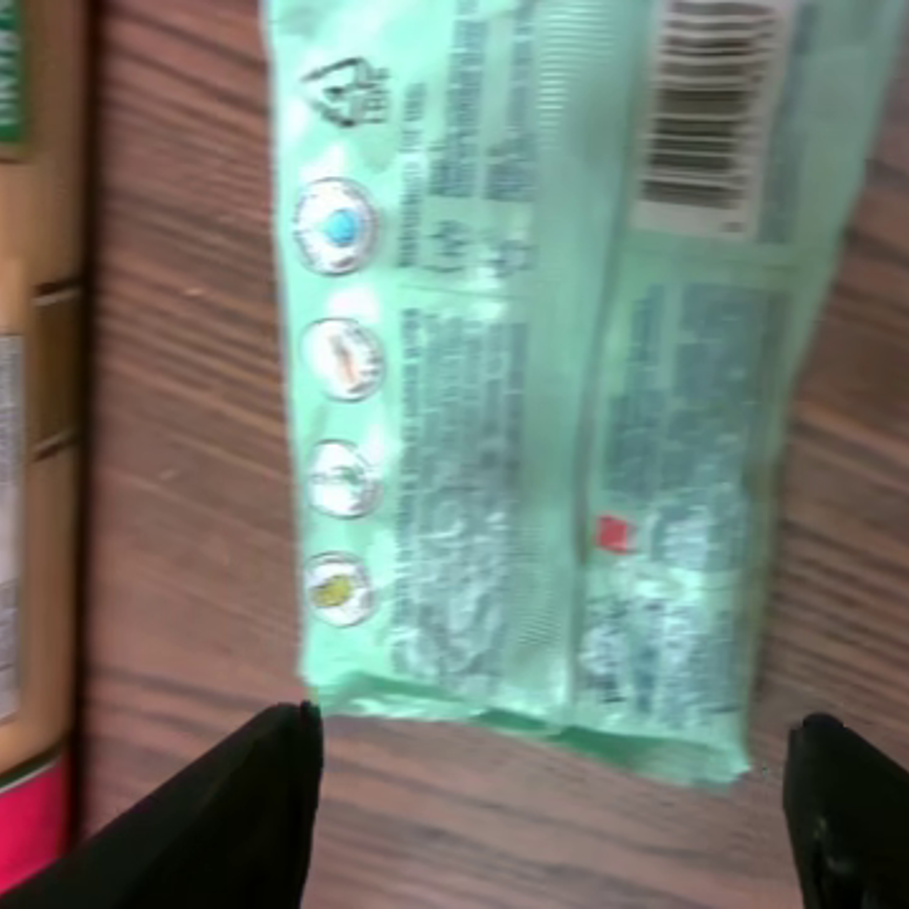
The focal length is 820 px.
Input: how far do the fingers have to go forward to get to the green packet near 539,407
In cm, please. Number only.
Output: 4.9
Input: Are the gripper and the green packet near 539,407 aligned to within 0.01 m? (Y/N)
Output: N
